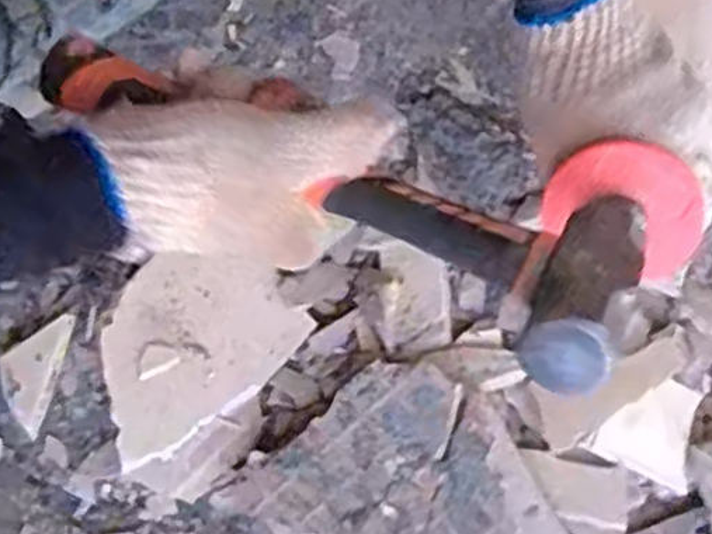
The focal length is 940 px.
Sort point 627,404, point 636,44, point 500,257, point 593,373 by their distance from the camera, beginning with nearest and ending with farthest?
point 593,373 < point 500,257 < point 636,44 < point 627,404

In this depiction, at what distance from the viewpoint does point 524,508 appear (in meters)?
0.522

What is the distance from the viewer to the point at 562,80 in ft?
1.490

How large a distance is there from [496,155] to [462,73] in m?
0.060

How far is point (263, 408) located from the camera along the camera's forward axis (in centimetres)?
55.5

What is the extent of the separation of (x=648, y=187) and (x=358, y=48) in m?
0.223

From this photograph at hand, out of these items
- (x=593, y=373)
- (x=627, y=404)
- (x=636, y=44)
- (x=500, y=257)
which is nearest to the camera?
(x=593, y=373)

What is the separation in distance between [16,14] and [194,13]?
0.120m

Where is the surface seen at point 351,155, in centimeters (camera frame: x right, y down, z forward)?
(-0.2, -4.7, 39.5)

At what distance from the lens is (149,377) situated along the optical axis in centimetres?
54.4

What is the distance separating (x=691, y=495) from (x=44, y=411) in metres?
0.376

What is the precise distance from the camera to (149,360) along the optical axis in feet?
1.789

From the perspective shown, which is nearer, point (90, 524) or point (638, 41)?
point (638, 41)

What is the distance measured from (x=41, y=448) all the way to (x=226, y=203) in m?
0.253

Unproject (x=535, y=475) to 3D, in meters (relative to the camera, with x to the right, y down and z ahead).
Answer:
(0.101, 0.118, 0.528)

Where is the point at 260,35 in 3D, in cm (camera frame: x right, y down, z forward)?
(-6.1, -14.7, 59.7)

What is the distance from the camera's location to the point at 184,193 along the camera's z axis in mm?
376

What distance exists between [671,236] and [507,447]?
152 mm

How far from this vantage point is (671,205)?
45.3 cm

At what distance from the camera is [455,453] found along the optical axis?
0.528 metres

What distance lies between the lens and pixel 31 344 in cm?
55.1

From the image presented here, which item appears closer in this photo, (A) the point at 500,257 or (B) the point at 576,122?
(A) the point at 500,257
